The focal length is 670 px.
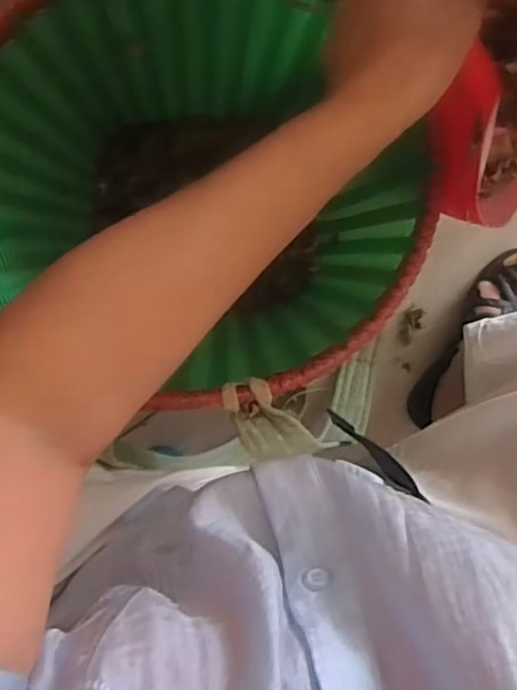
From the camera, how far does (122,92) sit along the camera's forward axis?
2.065ft

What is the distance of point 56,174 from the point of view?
60.9 cm

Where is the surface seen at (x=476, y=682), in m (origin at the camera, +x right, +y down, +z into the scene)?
(0.072, 0.111, 0.221)

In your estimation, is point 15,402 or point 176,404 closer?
point 15,402

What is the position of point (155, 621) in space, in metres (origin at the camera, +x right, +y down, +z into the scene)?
(-0.036, 0.098, 0.242)

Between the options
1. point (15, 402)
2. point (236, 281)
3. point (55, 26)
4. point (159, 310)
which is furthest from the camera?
point (55, 26)

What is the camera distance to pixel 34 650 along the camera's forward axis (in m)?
0.23

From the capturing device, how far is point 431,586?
0.25 m

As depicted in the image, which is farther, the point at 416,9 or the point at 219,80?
the point at 219,80

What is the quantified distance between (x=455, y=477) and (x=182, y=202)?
0.28 meters

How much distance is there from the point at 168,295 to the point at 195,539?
0.11 metres

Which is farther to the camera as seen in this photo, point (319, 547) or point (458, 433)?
point (458, 433)

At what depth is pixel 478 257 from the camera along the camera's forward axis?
0.80 metres

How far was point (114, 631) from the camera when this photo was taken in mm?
232

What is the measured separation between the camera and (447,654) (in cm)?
23.3

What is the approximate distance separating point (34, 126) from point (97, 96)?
75 mm

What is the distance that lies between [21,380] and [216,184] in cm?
11.1

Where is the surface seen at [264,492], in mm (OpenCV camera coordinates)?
(3, 70, 320)

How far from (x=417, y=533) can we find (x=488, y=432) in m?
0.21

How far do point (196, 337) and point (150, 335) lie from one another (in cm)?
2.9

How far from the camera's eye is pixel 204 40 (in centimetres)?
57.0

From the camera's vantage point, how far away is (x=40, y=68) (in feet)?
1.74

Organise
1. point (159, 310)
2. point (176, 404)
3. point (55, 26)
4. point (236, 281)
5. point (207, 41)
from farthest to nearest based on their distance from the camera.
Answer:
1. point (207, 41)
2. point (55, 26)
3. point (176, 404)
4. point (236, 281)
5. point (159, 310)
